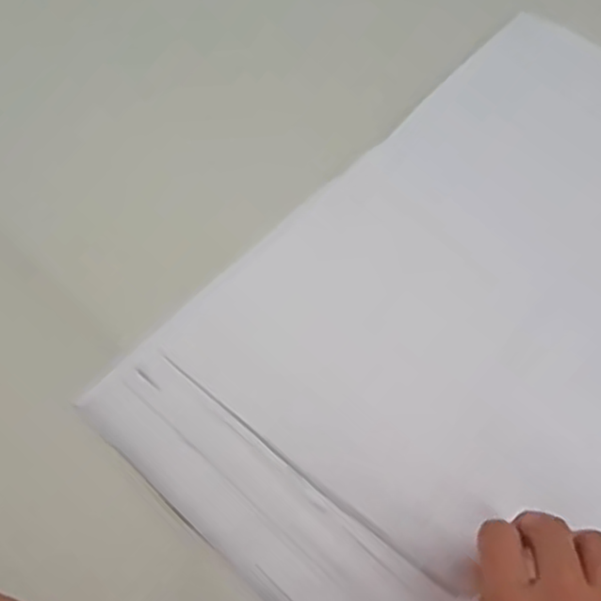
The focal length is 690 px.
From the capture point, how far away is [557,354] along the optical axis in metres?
0.539

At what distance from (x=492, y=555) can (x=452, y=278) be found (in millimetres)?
241

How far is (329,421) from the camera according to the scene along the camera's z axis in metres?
0.454

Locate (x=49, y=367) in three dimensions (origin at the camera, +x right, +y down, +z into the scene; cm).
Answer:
(-21.7, 5.8, 57.5)

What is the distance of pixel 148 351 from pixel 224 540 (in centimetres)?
12.3

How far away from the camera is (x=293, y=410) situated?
1.476 feet

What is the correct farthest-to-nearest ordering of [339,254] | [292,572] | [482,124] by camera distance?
1. [482,124]
2. [339,254]
3. [292,572]

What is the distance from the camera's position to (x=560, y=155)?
622 millimetres

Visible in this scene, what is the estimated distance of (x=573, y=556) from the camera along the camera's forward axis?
0.357 metres

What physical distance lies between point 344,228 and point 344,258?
0.026 meters

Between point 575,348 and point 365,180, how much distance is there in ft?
0.654

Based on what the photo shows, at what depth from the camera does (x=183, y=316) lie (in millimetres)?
454

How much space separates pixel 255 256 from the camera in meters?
0.494

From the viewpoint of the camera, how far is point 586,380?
1.726 ft

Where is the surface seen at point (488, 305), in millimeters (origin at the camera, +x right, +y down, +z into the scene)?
(142, 3, 553)

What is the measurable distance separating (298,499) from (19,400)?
0.274 metres

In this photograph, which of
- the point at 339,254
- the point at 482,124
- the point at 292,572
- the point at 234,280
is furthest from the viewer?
the point at 482,124

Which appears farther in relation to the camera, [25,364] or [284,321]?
[25,364]

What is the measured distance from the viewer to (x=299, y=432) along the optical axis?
442 mm

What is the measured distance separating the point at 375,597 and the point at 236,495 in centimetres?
9.4

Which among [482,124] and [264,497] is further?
[482,124]

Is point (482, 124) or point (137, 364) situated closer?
point (137, 364)

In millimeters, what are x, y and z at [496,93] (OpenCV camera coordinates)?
(170, -183, 622)
